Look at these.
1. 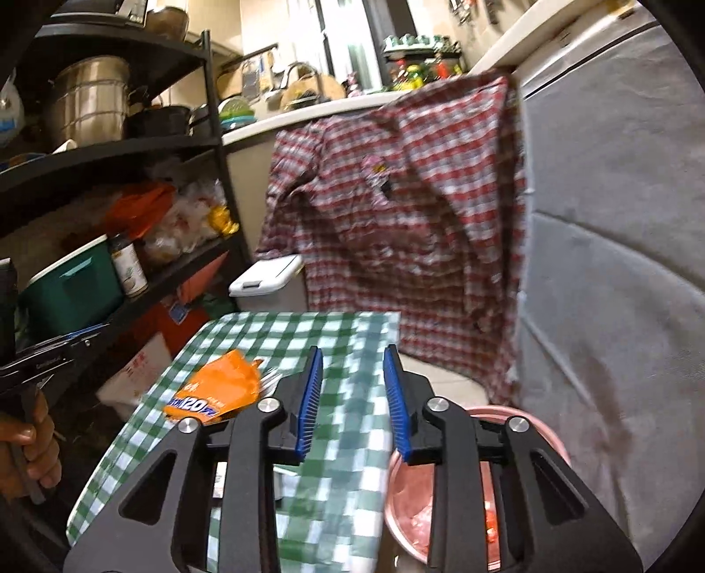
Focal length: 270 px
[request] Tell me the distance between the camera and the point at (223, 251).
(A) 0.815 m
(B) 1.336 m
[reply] A
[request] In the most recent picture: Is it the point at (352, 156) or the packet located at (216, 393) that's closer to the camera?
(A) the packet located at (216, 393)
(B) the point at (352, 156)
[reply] A
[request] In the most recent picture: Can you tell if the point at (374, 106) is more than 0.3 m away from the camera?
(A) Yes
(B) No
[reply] A
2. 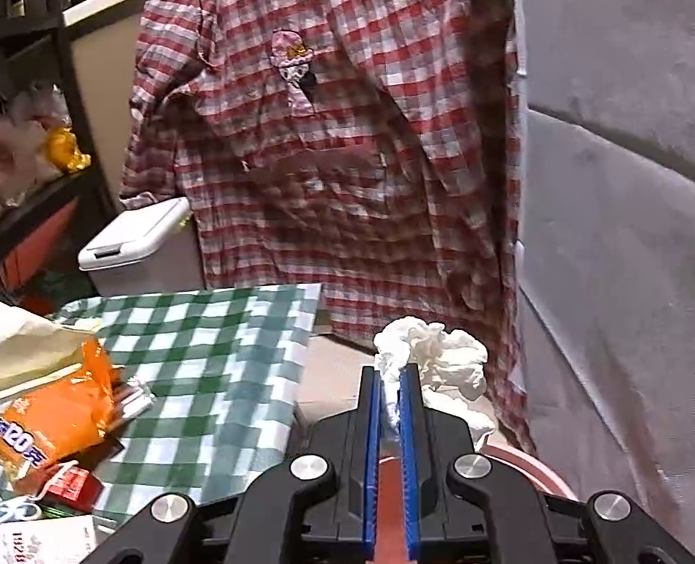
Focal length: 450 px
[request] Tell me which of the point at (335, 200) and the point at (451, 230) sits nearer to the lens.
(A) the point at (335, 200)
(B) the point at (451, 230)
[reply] B
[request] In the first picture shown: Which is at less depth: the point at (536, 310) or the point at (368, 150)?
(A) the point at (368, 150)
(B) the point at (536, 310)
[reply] B
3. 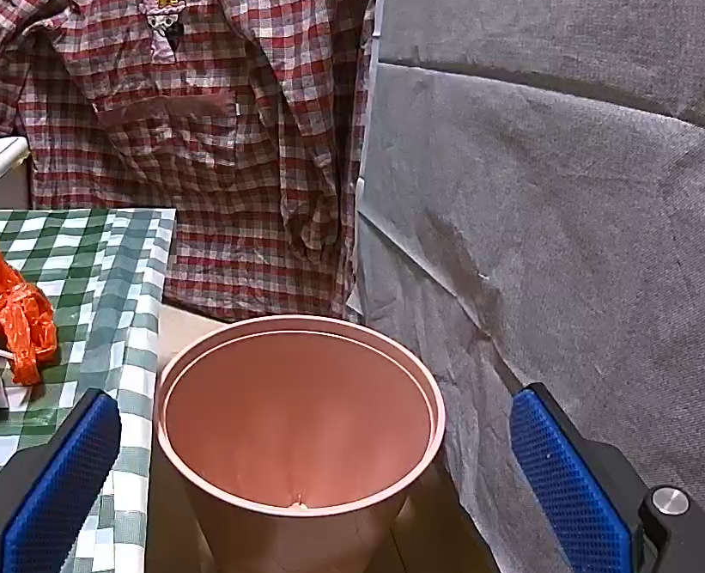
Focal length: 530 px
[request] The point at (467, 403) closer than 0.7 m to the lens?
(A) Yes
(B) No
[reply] A
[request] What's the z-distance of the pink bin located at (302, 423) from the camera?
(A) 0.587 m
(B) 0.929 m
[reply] A
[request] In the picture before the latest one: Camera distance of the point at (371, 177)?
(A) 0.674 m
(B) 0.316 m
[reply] A
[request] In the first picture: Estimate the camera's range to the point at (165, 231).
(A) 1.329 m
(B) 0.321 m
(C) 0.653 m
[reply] C
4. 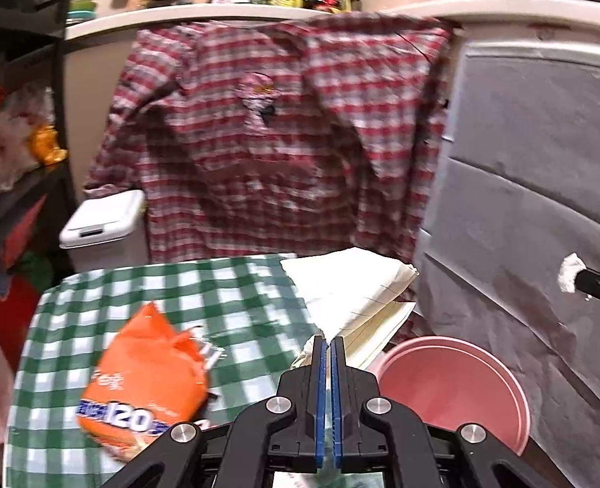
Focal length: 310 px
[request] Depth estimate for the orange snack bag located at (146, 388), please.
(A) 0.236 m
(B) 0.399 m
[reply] A
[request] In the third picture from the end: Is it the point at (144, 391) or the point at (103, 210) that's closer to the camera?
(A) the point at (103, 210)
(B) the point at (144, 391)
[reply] B
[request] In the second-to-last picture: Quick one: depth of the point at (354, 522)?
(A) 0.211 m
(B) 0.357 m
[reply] B
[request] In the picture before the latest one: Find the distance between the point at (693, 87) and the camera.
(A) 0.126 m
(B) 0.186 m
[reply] B
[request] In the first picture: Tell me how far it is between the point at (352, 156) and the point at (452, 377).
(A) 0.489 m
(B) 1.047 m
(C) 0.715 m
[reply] C
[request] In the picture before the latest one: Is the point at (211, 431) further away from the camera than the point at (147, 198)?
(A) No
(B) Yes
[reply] A
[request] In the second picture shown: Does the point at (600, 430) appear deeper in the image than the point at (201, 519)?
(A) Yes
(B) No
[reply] A
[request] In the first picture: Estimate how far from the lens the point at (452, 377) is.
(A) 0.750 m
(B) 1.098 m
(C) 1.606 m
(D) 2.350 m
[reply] A
